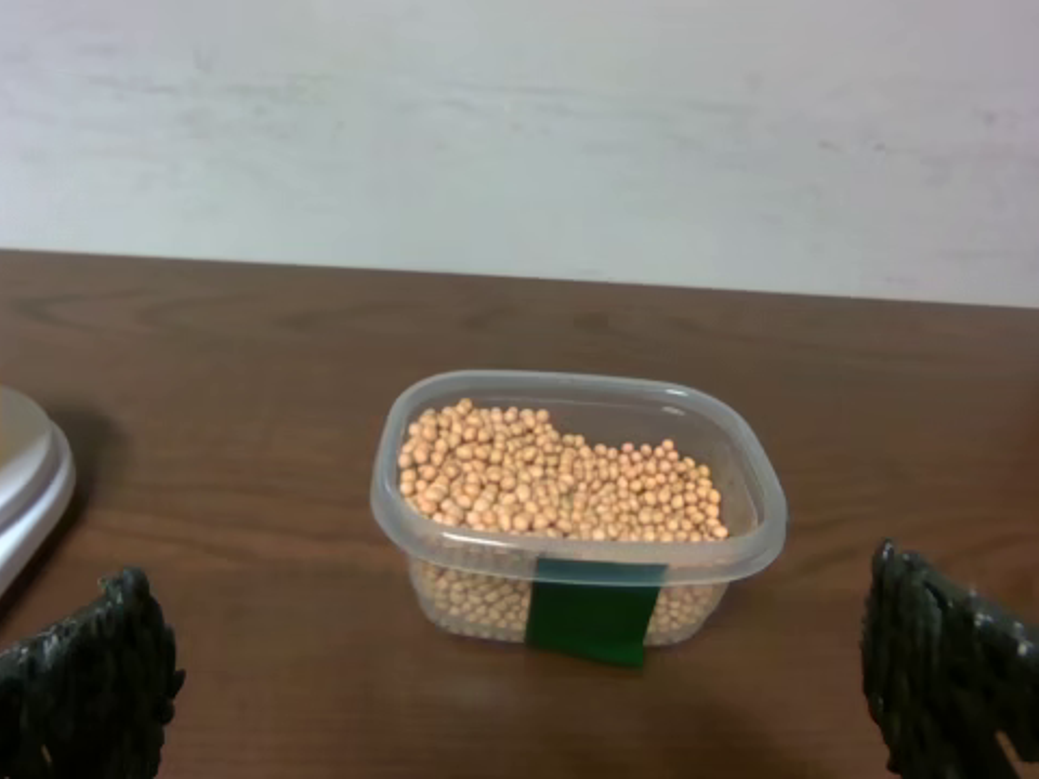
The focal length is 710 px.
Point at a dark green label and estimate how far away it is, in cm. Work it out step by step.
Location: (587, 617)
Opposite edges: (531, 596), (650, 616)
Apparent size = sqrt((650 - 531)^2 + (616 - 596)^2) = 121 px
Physical size ≈ 4.8 cm
Depth = focal length * physical size / apparent size = 710 * 4.8 / 121 = 28.2 cm
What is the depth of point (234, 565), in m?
0.319
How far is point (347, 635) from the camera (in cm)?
29.3
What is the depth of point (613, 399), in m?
0.336
